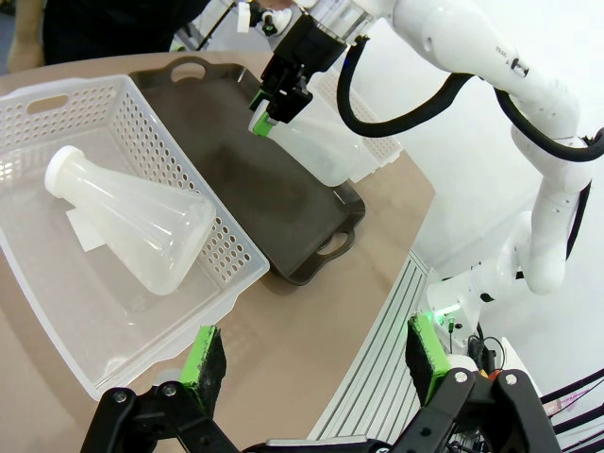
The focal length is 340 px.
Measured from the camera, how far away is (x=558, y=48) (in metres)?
1.039

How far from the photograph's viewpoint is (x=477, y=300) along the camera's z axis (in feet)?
2.781

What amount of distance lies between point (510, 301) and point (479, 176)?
711mm

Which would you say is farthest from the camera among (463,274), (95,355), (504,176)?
(504,176)

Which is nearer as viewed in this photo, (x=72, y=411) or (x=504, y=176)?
(x=72, y=411)

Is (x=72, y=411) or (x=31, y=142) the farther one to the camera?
(x=31, y=142)

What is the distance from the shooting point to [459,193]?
5.211 feet

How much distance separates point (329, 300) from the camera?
477 millimetres

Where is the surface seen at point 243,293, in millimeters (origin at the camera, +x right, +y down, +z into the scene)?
(-68, 73, 394)

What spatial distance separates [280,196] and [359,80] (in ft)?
4.357

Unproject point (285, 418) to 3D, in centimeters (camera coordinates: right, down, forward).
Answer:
(-1.8, 20.4, 33.5)

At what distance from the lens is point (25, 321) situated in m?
0.221

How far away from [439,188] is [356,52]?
54.35 inches

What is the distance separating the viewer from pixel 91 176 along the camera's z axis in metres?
0.274

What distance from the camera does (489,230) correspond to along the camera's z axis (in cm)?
156.3

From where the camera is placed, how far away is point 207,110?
519 millimetres

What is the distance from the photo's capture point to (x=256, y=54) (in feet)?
2.466

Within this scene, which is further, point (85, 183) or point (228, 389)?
point (228, 389)

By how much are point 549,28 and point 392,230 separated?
130.1 cm

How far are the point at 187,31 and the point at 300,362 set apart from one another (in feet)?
8.714

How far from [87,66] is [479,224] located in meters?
1.719

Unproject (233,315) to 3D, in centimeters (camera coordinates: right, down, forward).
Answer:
(-7.5, 9.4, 36.7)

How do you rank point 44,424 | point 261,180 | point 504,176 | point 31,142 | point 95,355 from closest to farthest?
point 44,424
point 95,355
point 31,142
point 261,180
point 504,176
